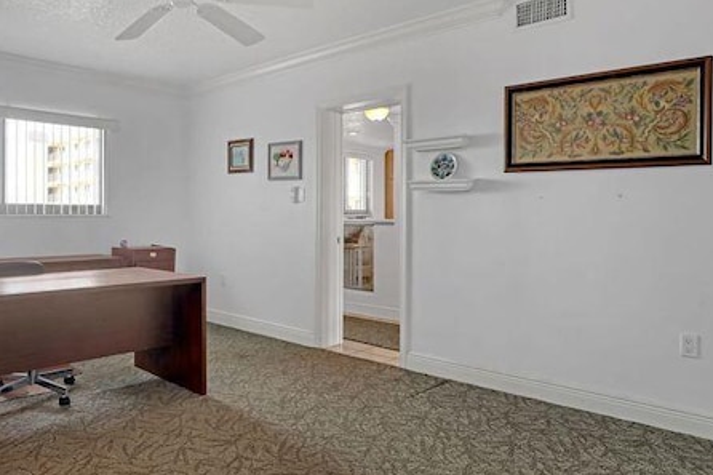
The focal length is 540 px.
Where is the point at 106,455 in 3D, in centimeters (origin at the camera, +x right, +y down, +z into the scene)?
(-119, 103, 251)

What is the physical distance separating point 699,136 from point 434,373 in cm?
216

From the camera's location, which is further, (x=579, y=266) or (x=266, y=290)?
(x=266, y=290)

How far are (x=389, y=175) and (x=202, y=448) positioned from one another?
722cm

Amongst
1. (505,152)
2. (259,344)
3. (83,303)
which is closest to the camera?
(83,303)

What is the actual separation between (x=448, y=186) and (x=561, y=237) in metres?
0.78

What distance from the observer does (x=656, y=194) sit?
10.2ft

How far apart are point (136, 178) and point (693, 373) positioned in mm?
4880

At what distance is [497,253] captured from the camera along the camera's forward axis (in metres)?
3.67

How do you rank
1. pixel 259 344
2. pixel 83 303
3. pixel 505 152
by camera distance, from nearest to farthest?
1. pixel 83 303
2. pixel 505 152
3. pixel 259 344

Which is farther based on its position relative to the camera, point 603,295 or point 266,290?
point 266,290

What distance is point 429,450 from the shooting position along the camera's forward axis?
2.74 metres

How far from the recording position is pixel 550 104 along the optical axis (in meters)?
3.40

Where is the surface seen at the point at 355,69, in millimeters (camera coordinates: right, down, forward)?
(-14, -1367, 4351)

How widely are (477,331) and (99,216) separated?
12.3 feet

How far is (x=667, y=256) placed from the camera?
3.09 m

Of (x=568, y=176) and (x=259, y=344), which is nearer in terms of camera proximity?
(x=568, y=176)

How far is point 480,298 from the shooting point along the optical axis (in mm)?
3752

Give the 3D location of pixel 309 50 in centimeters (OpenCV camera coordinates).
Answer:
(-41, -159, 450)

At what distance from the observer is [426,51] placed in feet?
12.9

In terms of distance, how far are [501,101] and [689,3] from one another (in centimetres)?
107

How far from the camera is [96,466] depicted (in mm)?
2396

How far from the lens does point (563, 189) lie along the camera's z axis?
3.40 metres
